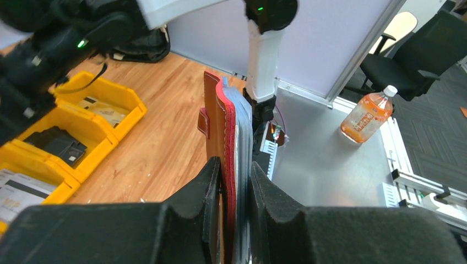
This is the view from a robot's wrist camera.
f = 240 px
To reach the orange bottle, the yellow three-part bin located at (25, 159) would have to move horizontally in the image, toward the right.
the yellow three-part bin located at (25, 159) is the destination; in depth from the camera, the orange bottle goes closer
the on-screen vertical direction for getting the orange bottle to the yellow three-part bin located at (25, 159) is down
